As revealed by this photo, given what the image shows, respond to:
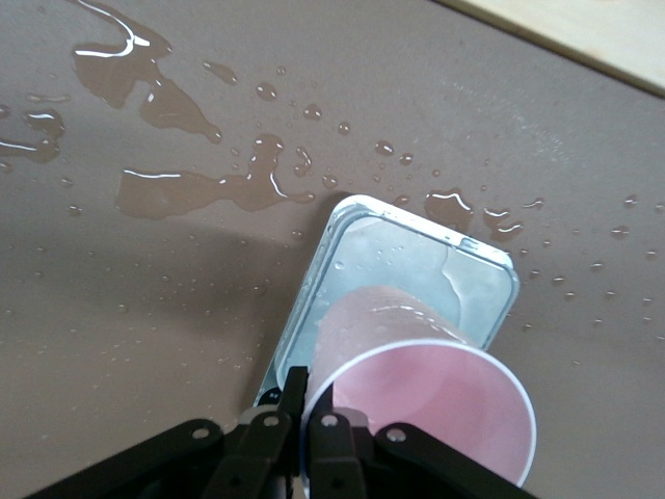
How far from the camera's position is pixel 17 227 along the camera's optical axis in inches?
10.36

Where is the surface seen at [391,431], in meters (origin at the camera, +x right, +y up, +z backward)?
(0.015, -0.049, -0.111)

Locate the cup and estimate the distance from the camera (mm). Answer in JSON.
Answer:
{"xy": [416, 386], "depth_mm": 197}

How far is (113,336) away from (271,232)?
0.14 meters

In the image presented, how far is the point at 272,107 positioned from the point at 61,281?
0.619ft

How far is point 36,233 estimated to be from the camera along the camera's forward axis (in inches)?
10.47

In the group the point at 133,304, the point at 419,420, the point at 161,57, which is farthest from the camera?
the point at 133,304

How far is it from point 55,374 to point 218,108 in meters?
0.23

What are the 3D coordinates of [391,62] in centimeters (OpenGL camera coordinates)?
(3.7, 12.7, -26.6)

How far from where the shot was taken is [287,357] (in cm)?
27.7

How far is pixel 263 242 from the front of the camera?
0.29 metres

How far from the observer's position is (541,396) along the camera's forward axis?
1.207 ft

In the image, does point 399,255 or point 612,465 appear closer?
point 399,255

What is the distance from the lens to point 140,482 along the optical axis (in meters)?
0.09

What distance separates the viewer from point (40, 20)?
0.23m

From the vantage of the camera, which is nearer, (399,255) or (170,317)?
(399,255)

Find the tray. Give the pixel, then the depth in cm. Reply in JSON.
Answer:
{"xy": [405, 250], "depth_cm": 26.5}

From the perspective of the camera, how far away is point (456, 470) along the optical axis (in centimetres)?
9.6

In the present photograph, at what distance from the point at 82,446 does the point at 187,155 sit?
247 millimetres
